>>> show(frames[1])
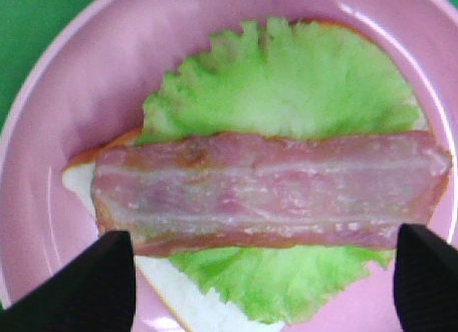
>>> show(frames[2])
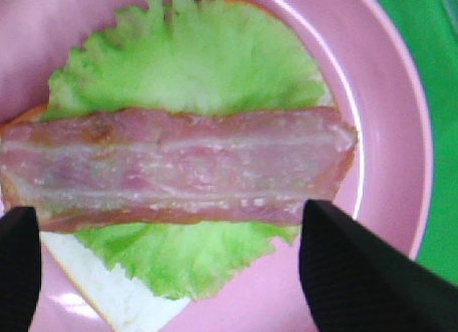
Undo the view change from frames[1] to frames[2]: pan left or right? left
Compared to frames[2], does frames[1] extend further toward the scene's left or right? left
